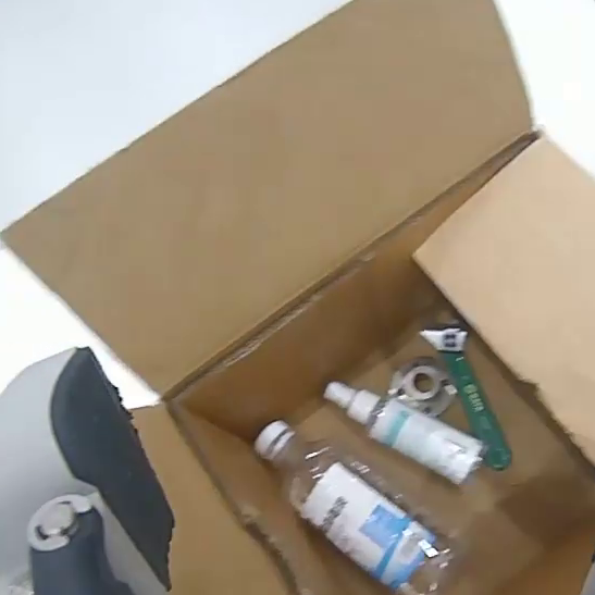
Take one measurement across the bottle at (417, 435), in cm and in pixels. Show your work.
True size ≈ 13.6 cm
Edge pixels: (327, 385), (476, 467)
Size in the image = sqrt((476 - 327)^2 + (467 - 385)^2) = 170 px
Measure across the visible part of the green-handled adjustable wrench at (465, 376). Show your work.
True size ≈ 12.9 cm
Edge pixels: (441, 328), (509, 463)
Size in the image = sqrt((509 - 441)^2 + (463 - 328)^2) = 151 px
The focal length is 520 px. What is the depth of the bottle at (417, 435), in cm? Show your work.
Depth = focal length * true size / size in the image = 520 * 13.6 / 170 = 41.6 cm
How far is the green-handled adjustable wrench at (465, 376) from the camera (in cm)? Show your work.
Depth = focal length * true size / size in the image = 520 * 12.9 / 151 = 44.4 cm
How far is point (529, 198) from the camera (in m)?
0.338
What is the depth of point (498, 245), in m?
0.342
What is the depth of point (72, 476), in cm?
7.9
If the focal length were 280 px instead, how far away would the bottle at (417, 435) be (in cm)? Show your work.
Depth = focal length * true size / size in the image = 280 * 13.6 / 170 = 22.4 cm
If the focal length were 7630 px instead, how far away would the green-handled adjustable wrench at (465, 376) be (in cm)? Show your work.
Depth = focal length * true size / size in the image = 7630 * 12.9 / 151 = 651.8 cm
